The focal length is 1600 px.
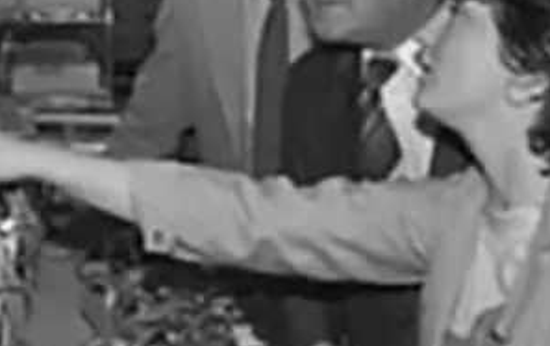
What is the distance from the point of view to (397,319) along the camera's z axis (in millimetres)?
2476

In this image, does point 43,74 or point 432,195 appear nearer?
point 432,195

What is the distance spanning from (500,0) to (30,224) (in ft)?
4.33

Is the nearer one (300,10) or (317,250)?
(317,250)

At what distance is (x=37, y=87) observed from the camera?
4.94m

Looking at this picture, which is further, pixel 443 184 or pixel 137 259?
pixel 137 259

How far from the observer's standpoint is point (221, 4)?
10.6ft

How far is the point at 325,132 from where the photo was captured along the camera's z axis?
8.71ft

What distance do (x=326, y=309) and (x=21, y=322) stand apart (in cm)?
53

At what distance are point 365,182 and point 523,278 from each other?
480mm

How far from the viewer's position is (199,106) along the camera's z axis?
10.8 ft

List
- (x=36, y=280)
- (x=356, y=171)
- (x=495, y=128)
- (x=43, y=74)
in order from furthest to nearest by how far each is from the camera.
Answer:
(x=43, y=74) → (x=36, y=280) → (x=356, y=171) → (x=495, y=128)

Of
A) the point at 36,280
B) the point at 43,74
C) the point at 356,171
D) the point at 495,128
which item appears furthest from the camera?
the point at 43,74

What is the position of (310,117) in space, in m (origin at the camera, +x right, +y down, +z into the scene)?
(0.06, -0.09, 2.69)

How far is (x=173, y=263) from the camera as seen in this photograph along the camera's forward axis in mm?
3149

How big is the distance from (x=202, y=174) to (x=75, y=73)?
2932mm

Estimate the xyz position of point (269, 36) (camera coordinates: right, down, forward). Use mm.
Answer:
(-10, -251, 2931)

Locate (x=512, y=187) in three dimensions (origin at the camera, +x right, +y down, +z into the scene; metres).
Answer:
(0.27, 0.02, 1.83)

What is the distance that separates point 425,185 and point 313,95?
0.61 metres

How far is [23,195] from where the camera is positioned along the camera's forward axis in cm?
297

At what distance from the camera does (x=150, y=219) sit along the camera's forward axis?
212cm

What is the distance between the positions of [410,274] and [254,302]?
2.36 feet

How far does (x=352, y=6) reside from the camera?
239cm
